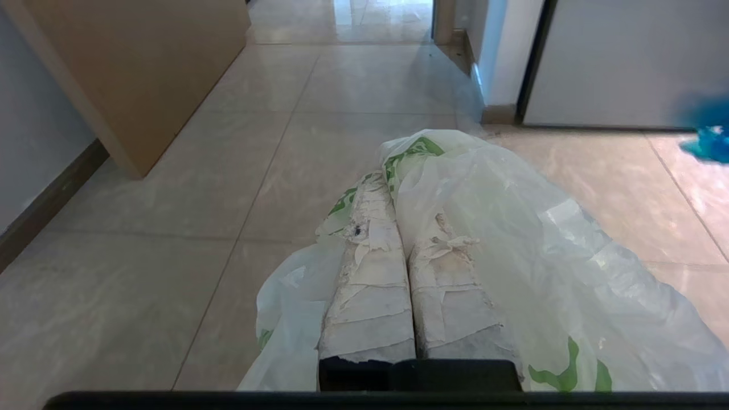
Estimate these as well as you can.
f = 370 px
Question: Depth comparison between the spot at (478,128) and the spot at (113,115): which is farther?
Answer: spot at (478,128)

Question: Check whether the distance from the camera to the spot at (209,206) is below 0.6 m.
Answer: No

Question: Looking at this photo, what's the depth of the spot at (336,29)? (Unit: m) Leave out the unit.
Answer: 1.96

Question: Which is further off, the spot at (271,151) or the spot at (264,270)?
Answer: spot at (271,151)

Question: Give me the depth of the spot at (257,49). (Unit: m) Leave out the unit.
Answer: 1.84

Question: I'd like to know the distance between the spot at (271,151) and the spot at (478,128). (Unit: m) Leave out the unit.
Answer: 0.72

